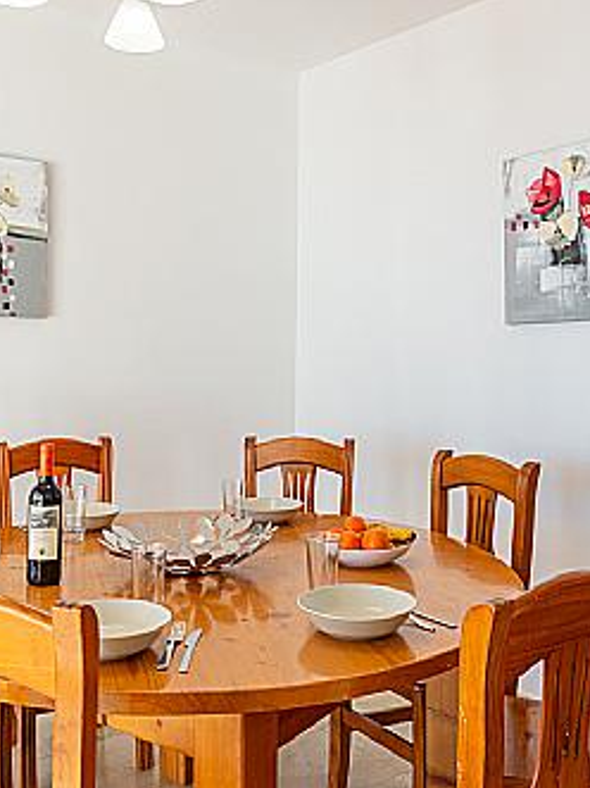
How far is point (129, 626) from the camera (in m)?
1.696
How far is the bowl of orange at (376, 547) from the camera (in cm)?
221.9
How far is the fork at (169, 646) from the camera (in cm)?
162.8
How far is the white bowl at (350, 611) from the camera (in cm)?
183.1
